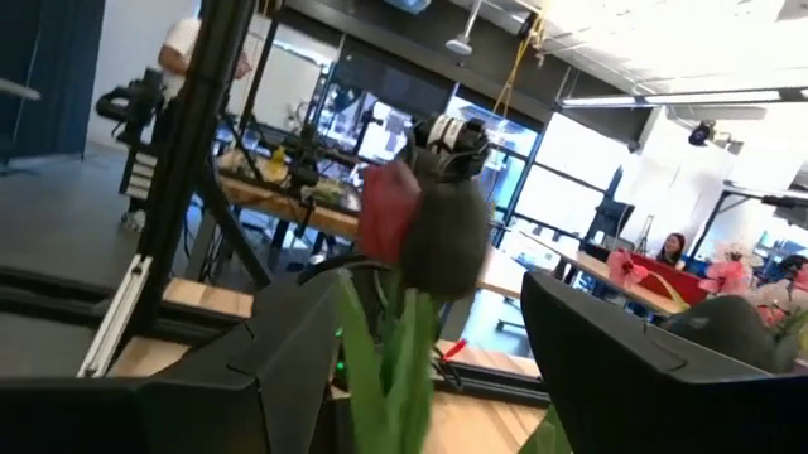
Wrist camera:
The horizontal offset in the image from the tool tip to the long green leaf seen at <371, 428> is 23 millimeters left.
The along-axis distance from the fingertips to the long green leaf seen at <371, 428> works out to 31 millimeters.
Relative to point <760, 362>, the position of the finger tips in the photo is higher.
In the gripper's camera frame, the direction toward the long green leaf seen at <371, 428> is down.
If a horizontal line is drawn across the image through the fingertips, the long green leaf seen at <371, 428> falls below it.
